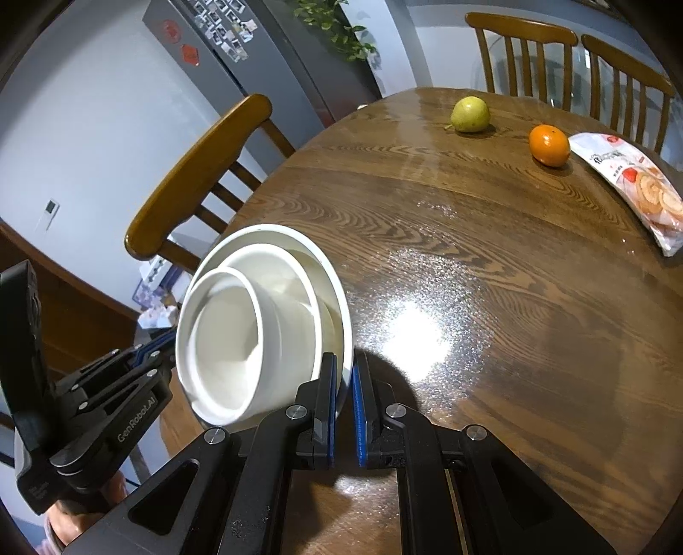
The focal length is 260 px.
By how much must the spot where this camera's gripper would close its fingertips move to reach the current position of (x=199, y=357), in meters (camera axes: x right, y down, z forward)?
(-0.092, 0.006, 0.022)

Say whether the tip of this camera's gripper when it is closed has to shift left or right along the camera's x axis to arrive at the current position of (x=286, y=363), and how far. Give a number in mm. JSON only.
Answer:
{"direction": "left", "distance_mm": 26}

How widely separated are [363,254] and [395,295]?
65mm

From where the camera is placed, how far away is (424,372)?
0.210 meters

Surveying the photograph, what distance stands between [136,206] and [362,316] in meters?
1.704

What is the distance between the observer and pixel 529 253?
0.696 ft

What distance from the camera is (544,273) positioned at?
0.198 metres

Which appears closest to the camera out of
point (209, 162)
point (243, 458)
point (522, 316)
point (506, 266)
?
point (243, 458)

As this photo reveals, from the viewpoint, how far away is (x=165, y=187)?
402 millimetres

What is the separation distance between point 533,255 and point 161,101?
1.881 m

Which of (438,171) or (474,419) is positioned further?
(438,171)

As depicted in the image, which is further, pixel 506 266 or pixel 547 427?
pixel 506 266

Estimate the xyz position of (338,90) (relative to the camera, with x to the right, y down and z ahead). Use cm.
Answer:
(-0.1, -96.3, 99.1)

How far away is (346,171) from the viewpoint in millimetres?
375

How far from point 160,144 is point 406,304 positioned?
5.756ft

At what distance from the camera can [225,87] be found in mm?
1029

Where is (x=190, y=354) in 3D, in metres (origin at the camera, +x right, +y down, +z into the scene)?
(-0.096, 0.040, 0.149)

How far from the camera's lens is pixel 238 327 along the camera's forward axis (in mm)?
168

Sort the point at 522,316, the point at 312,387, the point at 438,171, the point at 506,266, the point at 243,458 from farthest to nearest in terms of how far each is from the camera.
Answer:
the point at 438,171 > the point at 506,266 > the point at 522,316 > the point at 312,387 > the point at 243,458

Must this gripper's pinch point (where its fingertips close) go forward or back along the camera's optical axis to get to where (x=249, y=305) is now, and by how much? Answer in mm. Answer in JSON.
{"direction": "forward", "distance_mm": 29}

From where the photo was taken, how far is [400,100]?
435 mm

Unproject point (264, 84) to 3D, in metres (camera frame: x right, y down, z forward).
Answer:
(-0.346, -0.973, 0.913)

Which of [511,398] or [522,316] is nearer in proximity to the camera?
[511,398]

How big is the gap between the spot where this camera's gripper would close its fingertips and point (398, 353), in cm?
11.3

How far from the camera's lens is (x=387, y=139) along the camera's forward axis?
37.8cm

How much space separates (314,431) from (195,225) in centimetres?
190.2

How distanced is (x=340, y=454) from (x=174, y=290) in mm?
1591
